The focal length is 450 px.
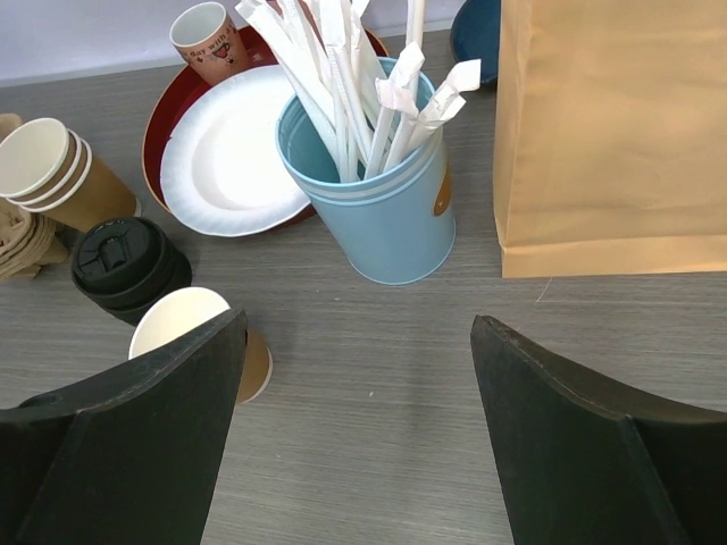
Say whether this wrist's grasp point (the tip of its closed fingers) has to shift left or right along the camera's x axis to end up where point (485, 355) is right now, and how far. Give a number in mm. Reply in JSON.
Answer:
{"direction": "right", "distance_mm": 39}

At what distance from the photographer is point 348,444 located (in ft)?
1.158

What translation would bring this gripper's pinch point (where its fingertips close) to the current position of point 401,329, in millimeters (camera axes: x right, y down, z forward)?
(34, 31, 230)

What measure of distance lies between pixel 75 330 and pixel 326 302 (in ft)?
0.917

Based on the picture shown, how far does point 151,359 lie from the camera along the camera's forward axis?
0.327 ft

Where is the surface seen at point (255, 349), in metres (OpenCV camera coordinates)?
(-0.089, 0.062, 0.359)

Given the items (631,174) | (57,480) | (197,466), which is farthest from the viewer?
(631,174)

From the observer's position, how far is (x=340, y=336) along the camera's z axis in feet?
1.281

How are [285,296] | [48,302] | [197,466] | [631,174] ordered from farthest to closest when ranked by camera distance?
[48,302], [285,296], [631,174], [197,466]

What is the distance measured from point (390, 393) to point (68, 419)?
31.5 centimetres

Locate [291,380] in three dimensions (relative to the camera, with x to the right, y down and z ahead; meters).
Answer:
(-0.064, 0.095, 0.386)

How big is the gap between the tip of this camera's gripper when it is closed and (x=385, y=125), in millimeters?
141

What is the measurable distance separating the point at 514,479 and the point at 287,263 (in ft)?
1.144

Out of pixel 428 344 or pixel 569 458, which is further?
pixel 428 344

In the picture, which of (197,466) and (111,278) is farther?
(111,278)

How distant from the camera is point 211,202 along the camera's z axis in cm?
44.6

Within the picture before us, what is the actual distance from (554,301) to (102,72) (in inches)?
27.03

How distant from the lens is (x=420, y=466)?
33.4cm

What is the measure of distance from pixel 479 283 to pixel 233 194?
10.44 inches

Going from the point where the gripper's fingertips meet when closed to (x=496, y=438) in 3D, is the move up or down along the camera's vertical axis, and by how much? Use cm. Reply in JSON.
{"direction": "down", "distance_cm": 2.8}

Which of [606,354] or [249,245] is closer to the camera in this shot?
[606,354]

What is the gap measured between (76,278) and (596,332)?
0.445 m

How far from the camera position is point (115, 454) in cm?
7.3

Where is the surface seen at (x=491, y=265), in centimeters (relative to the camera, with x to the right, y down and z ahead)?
(10.8, -0.6, 38.3)

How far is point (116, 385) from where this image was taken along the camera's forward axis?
0.083m

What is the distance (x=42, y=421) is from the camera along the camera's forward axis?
57 millimetres

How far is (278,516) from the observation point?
0.344 m
